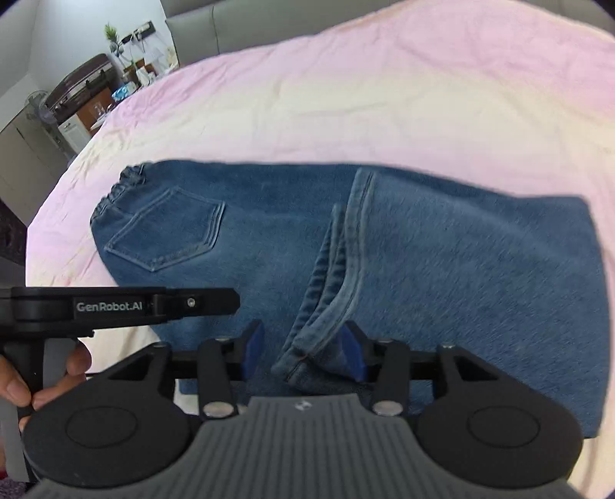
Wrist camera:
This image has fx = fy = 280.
The surface at (301, 115) has a depth from the camera of 363 millimeters.
From the lens, the bed at (345, 95) is about 366 millimeters away.
The z-distance from the camera to the pants at (423, 269) is 149 millimeters.
From the camera's viewpoint, the closer of the surface at (228, 304) and the surface at (480, 306) is the surface at (480, 306).
From where the picture was taken, the surface at (464, 173) is about 238 millimeters away.
Seen from the camera, the surface at (110, 99) lies at a depth of 1343 millimeters.
The distance from the camera to the surface at (460, 97) is 302 millimeters.
